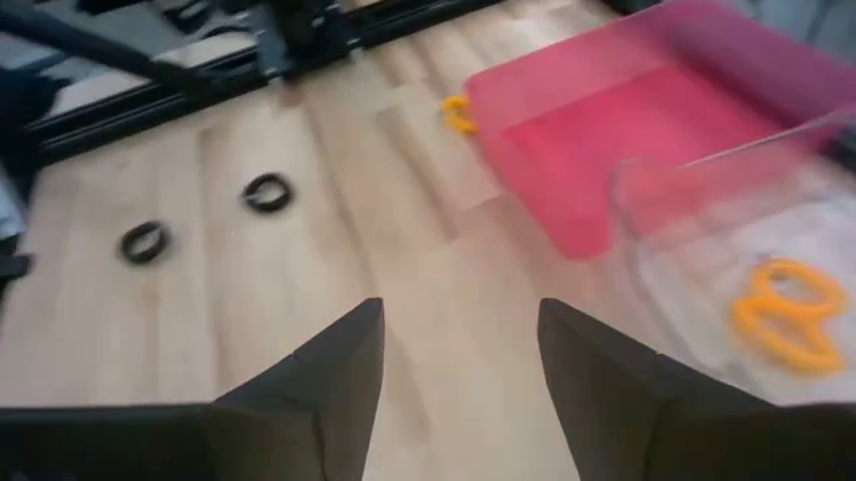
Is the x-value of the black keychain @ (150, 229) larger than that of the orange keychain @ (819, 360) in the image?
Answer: No.
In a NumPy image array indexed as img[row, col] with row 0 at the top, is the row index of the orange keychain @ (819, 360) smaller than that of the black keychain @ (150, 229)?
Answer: No.
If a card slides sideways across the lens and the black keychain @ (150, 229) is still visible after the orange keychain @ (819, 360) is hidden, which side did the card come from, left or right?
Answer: Right.
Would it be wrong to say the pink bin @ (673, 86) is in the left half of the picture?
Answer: Yes.
